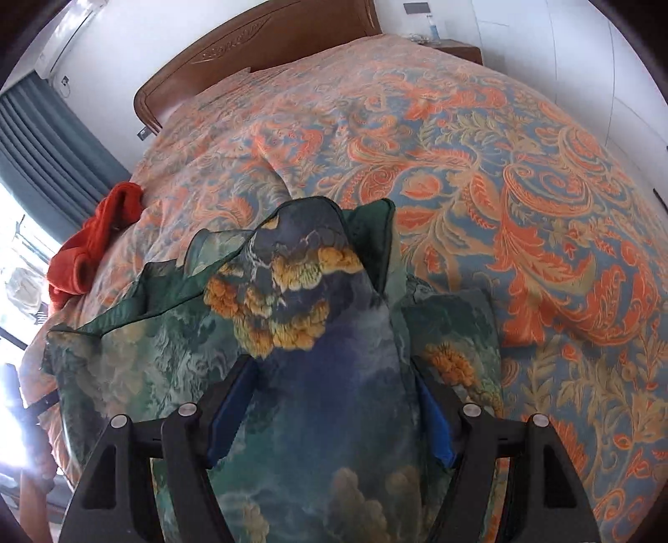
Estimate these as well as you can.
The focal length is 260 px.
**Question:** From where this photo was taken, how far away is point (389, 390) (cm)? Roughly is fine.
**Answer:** It's 9 cm away.

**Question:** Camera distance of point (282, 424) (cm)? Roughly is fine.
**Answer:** Somewhere near 10 cm.

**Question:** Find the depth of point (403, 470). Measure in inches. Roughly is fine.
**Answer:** 3 in or so.

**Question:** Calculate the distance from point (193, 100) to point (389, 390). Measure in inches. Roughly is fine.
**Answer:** About 67 in apart.

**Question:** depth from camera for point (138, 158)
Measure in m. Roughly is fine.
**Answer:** Close to 1.60 m.

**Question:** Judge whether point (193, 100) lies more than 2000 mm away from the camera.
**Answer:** no

